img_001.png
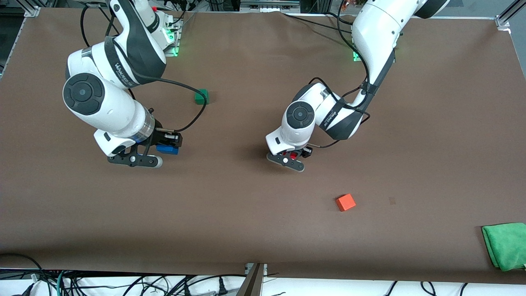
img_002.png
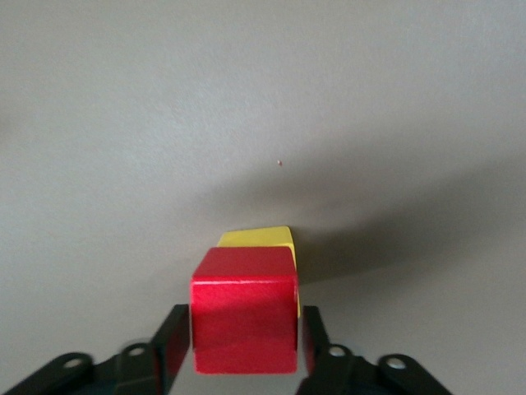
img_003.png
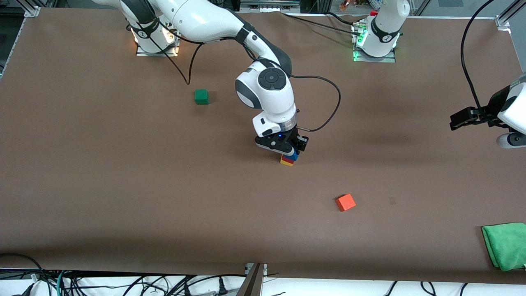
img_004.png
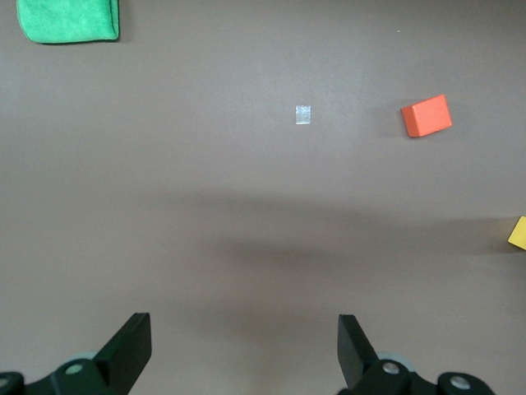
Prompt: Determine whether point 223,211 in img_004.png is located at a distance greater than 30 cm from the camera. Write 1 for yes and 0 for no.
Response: 1

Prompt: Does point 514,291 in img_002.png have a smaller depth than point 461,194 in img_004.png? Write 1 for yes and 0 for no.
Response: 1

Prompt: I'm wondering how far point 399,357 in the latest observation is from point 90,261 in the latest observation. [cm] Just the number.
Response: 61.9

